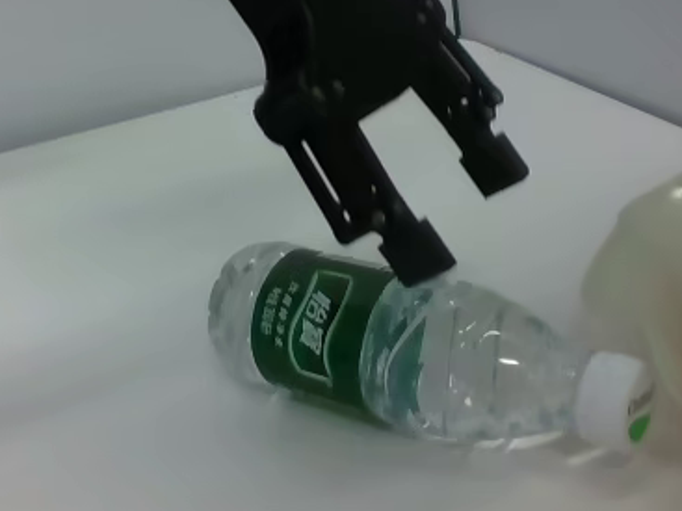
Is the statement that the white cap at x=617, y=391 outsizes the bottle at x=443, y=359 in real life untrue? Answer in JSON. -> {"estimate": "yes"}
Which way would a fan aimed from the white cap at x=617, y=391 at the bottle at x=443, y=359 push the air, right or left as seen by the camera? Answer in JSON. -> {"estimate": "left"}
If the goal is to get the white cap at x=617, y=391 nearer the photo's vertical midline, should I tap its left or right side? Answer in JSON. -> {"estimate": "right"}
If this photo were rotated 180 degrees, which side would the fruit plate at x=655, y=288 be on, right or left? Answer in JSON. -> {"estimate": "left"}
